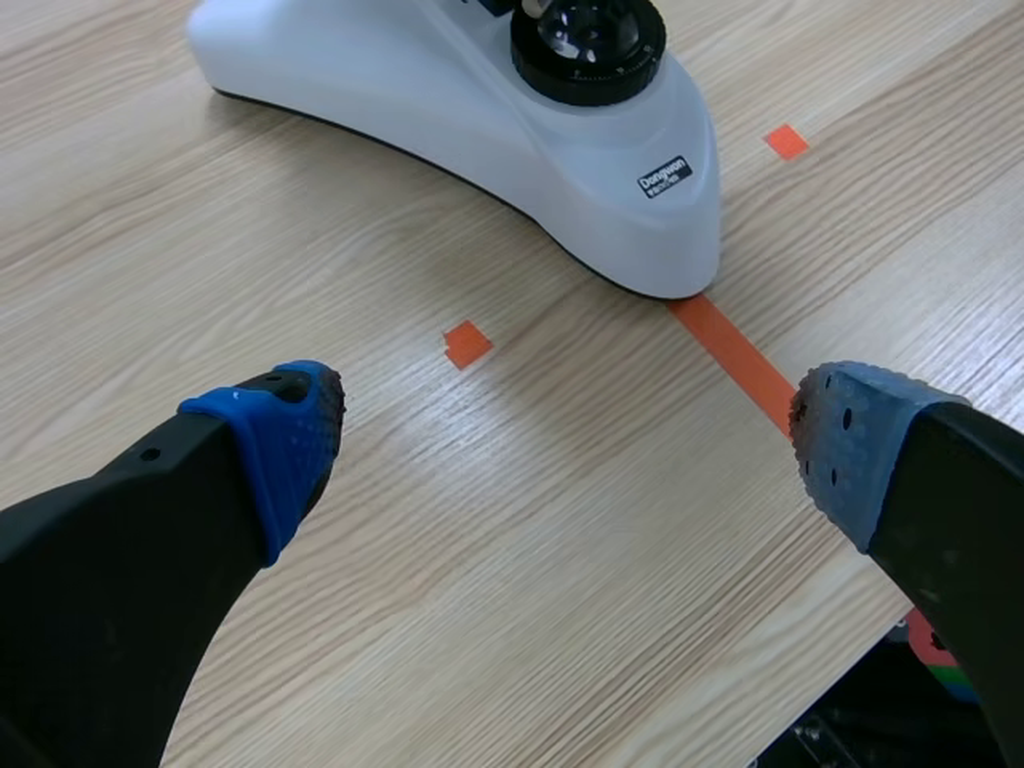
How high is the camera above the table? 26.7 cm.
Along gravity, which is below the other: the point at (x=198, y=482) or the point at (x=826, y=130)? The point at (x=826, y=130).
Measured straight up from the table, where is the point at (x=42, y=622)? 20.1 cm.
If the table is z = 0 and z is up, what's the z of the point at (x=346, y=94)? 4.4 cm.
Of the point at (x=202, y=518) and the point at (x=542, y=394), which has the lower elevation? The point at (x=542, y=394).
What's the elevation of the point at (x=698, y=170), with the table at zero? 5.4 cm.
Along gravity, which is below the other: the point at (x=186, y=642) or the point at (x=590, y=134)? The point at (x=590, y=134).
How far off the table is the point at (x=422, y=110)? 5.2 cm.
